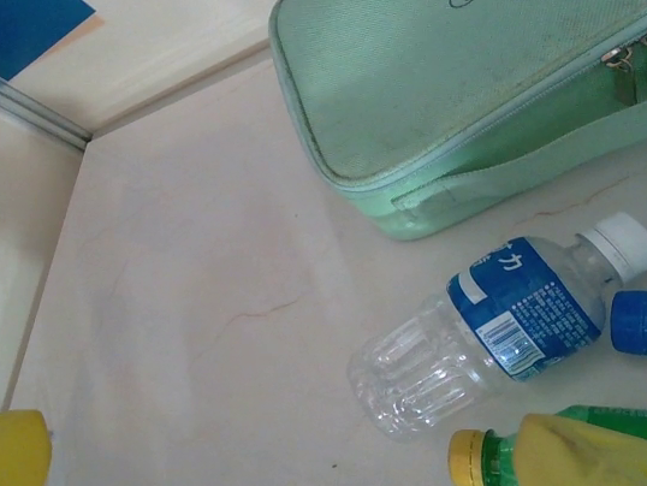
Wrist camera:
Should a rope on the green bottle near (479, 456) be pulled leftwards to centre it in the frame?
=> Yes.
Would the white-capped bottle near (527, 306) sit on the left once the photo is rotated through 180 degrees?
=> Yes.
